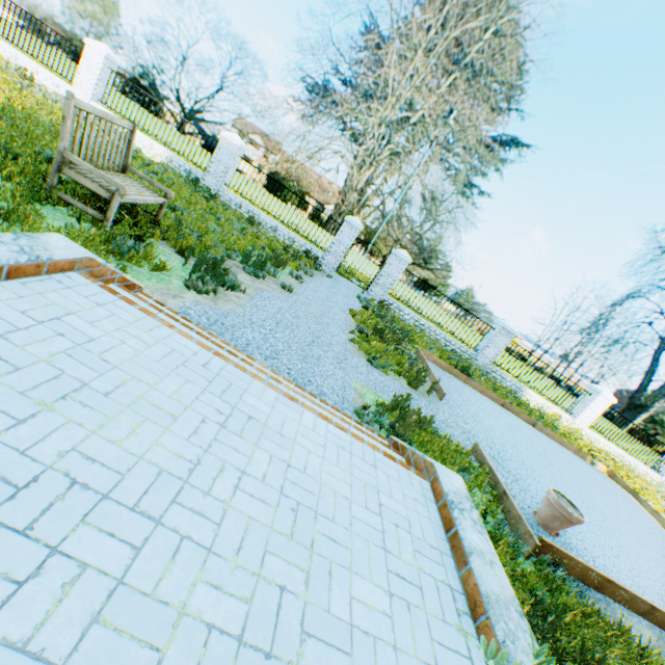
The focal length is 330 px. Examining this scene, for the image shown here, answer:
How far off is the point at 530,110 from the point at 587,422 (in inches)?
2294

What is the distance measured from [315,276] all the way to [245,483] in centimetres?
1025

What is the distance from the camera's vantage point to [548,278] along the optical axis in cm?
6128

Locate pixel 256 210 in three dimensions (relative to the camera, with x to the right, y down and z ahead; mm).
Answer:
(-3094, -4946, 13469)

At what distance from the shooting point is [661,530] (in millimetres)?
8414

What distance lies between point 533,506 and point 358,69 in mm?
66963

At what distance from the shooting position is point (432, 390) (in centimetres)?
703

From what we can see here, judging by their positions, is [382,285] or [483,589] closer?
[483,589]

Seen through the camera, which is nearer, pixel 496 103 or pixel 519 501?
pixel 519 501

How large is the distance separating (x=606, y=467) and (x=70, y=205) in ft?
52.2

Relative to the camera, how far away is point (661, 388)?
53.8 m

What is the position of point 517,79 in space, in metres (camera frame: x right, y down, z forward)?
(28.76, -39.24, 51.56)

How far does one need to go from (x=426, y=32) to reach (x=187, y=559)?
6969cm

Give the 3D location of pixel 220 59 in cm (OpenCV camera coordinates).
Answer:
(-1726, -4214, 5138)

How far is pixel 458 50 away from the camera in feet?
168

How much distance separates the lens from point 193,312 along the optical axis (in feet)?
14.0

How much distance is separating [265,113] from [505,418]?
64.2 metres

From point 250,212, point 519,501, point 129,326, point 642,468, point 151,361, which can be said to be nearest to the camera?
point 151,361

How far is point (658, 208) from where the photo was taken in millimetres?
51125

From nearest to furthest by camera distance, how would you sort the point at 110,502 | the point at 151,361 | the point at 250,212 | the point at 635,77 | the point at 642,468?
the point at 110,502 → the point at 151,361 → the point at 250,212 → the point at 642,468 → the point at 635,77

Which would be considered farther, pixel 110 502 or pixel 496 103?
pixel 496 103

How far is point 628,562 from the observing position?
5.13 meters

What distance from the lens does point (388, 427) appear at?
15.0 ft
